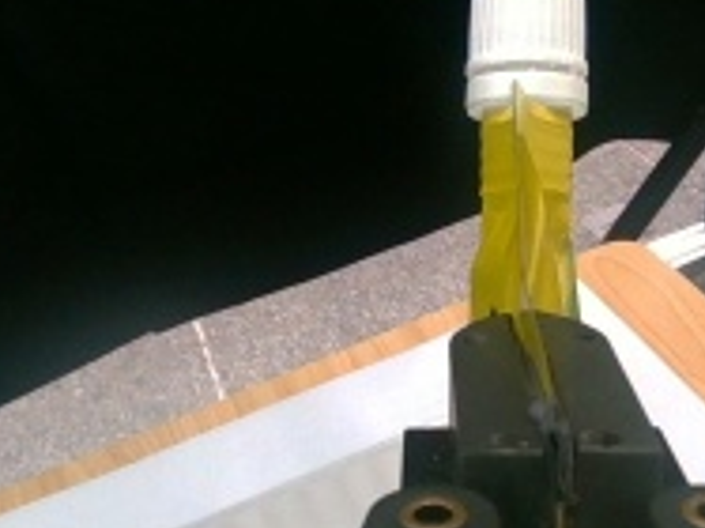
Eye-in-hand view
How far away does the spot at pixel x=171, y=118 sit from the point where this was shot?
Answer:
117.6 centimeters
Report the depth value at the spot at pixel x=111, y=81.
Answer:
112.7 centimeters
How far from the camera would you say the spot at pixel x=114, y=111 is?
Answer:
114.6 centimeters
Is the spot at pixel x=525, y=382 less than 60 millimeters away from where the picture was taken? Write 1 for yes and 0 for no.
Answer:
0
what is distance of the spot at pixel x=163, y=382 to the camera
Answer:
148.1 centimeters
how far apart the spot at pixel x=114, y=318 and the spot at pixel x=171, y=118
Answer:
33.8 centimeters
